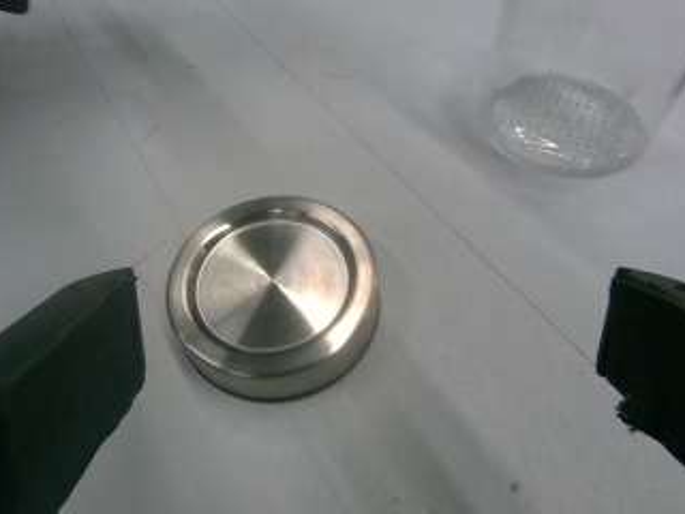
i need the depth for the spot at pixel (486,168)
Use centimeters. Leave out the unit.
20.8

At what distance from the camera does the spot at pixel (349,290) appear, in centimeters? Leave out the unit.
15.3

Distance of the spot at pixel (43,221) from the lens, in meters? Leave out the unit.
0.199

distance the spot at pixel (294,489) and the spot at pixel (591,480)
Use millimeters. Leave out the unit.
86

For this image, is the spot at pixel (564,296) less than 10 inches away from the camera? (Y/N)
Y

